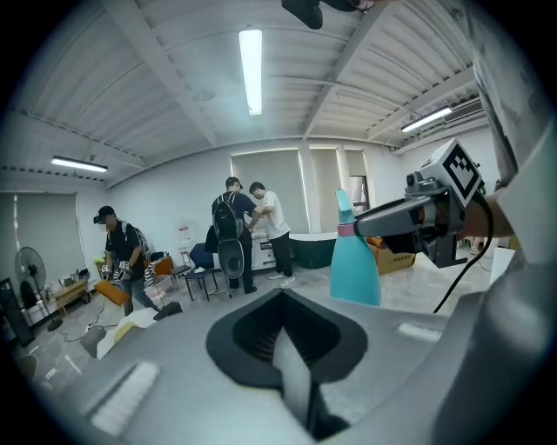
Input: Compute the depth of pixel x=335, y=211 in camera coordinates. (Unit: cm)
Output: Looks like 292.2 cm.
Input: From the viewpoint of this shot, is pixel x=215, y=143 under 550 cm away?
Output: yes
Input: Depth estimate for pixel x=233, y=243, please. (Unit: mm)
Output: Around 1474 mm.
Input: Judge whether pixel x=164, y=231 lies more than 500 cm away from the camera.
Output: no
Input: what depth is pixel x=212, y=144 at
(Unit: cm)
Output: Around 215.7 cm.
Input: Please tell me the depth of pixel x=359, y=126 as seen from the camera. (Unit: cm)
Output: Approximately 228.5 cm.
